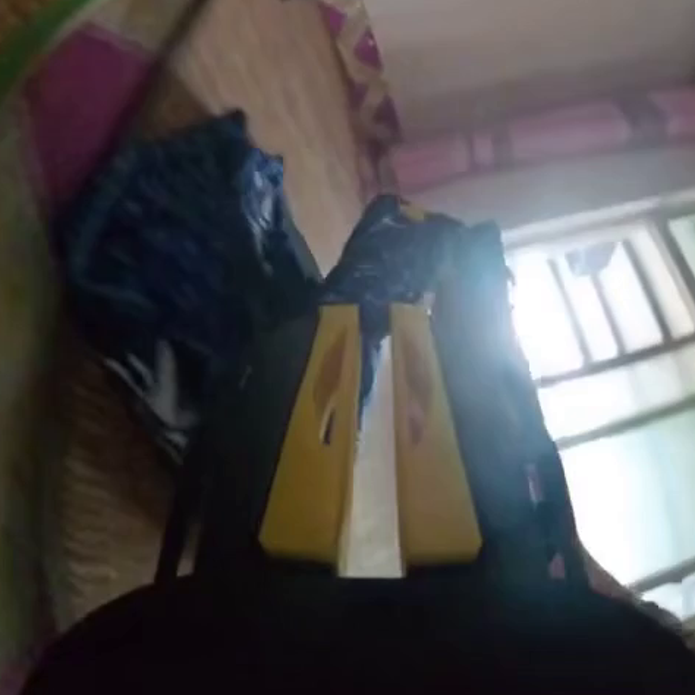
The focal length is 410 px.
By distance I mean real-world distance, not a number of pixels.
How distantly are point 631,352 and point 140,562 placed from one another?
2390 mm

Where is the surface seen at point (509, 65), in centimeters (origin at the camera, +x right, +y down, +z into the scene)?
(101.0, -178.0, 210.1)

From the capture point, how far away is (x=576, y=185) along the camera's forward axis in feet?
7.193

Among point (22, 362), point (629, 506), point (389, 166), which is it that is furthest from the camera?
point (389, 166)

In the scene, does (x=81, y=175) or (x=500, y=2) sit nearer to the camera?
(x=81, y=175)

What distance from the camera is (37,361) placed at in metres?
0.207

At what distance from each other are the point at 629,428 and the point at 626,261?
105.4 centimetres

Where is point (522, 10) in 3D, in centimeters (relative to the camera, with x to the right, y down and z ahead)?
(99.0, -193.7, 174.6)

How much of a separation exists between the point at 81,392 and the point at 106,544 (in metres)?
0.092

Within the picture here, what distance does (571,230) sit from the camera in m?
2.213

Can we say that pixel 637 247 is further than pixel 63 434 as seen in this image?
Yes

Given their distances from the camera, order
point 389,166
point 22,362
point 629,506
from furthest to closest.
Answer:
point 389,166
point 629,506
point 22,362

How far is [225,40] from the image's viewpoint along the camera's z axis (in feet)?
1.646

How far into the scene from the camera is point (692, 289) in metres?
1.812

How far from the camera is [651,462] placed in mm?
1664

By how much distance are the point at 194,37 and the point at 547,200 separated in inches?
93.57

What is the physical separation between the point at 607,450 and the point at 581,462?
0.489 ft

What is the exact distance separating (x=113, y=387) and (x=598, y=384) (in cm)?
230.2

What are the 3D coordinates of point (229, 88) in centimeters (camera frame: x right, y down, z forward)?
(-17.7, -36.2, 50.7)

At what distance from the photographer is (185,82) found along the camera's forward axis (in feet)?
1.271

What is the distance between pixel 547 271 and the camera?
7.635ft

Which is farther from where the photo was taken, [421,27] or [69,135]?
[421,27]

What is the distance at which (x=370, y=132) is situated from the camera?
250.1 cm
